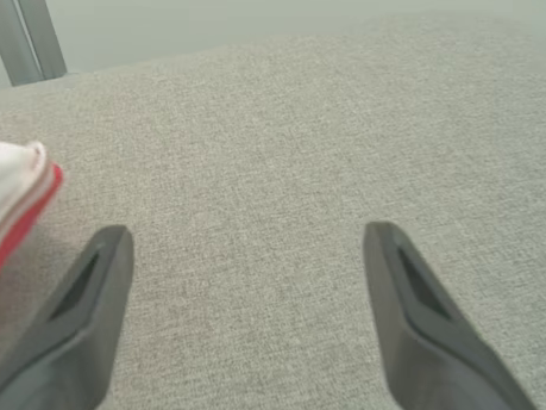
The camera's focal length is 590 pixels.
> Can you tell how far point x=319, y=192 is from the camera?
The depth is 28.2 cm.
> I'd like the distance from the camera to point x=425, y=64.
Somewhere near 38.4 cm.
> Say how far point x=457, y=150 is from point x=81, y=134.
20.8 cm or so.
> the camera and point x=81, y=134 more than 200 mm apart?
Yes.
